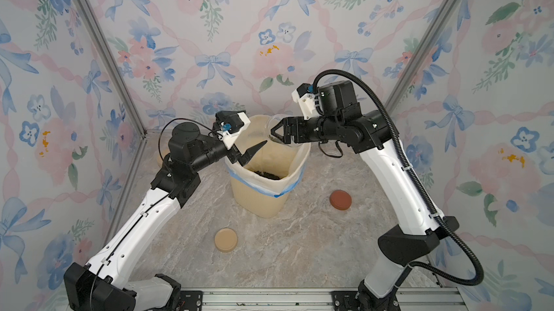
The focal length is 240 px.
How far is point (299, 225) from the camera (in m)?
0.93
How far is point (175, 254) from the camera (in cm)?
85.6
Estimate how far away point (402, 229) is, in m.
0.47
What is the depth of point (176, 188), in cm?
50.3
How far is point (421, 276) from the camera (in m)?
0.81
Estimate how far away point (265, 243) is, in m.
0.88
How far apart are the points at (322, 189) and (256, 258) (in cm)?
40.1
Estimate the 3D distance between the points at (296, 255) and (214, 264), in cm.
28.8
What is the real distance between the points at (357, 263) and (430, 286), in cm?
22.9
